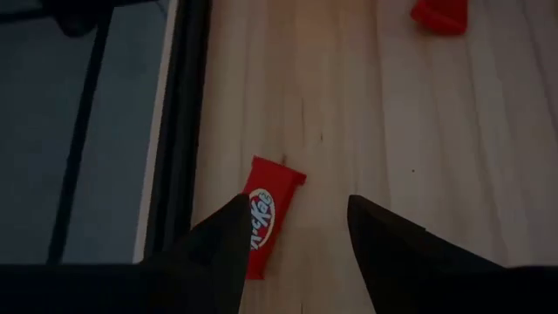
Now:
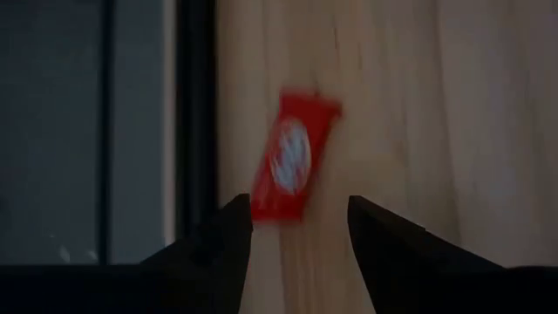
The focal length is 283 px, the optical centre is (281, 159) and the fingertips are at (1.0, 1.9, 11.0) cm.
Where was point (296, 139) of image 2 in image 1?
[263, 199]
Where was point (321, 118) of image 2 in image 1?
[286, 180]
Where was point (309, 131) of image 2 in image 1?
[274, 192]
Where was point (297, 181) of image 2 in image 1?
[261, 238]
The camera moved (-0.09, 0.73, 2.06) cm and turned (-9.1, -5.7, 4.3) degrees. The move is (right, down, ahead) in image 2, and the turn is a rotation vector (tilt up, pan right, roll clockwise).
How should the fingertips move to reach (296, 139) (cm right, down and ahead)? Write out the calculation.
Match in image 1: (263, 199)
Lens distortion: small
Corrected for the turn = (263, 199) rotated by (9.1, 5.7, -4.3) degrees = (293, 154)
Disparity in y = 154 - 139 = 15 px
Pixels from centre = 154 - 159 = -5 px
Depth = (focal length * move down - pixels from centre * move ahead) / disparity = (283 * 0.73 - (-5) * 2.06) / 15 = (206.59 - (-10.3)) / 15 = 216.89 / 15 = 14.5 cm
Right of the camera = (x - centre x) * depth / focal length = (296 - 281) * 14.5 / 283 = 0.8 cm
Down from the camera = (y - centre y) * depth / focal length = (139 - 159) * 14.5 / 283 = -1.0 cm
From the fingertips = (right, down, depth) - fingertips = (0.8, -1.0, 14.5) - (1.0, 1.9, 11.0) = (-0.2, -2.9, 3.5) cm
Would closing now pinch that exact spot? no
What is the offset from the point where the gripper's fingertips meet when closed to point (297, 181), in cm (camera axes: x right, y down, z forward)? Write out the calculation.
Match in image 1: (261, 238)
Lens distortion: small
Corrected for the turn = (261, 238) rotated by (9.1, 5.7, -4.3) degrees = (294, 191)
Disparity in y = 191 - 181 = 10 px
Pixels from centre = 191 - 159 = 32 px
Depth = (focal length * move down - pixels from centre * move ahead) / disparity = (283 * 0.73 - 32 * 2.06) / 10 = (206.59 - 65.92) / 10 = 140.67 / 10 = 14.1 cm
Right of the camera = (x - centre x) * depth / focal length = (297 - 281) * 14.1 / 283 = 0.8 cm
Down from the camera = (y - centre y) * depth / focal length = (181 - 159) * 14.1 / 283 = 1.1 cm
From the fingertips = (right, down, depth) - fingertips = (0.8, 1.1, 14.1) - (1.0, 1.9, 11.0) = (-0.2, -0.8, 3.1) cm
Would closing now pinch that exact spot? no
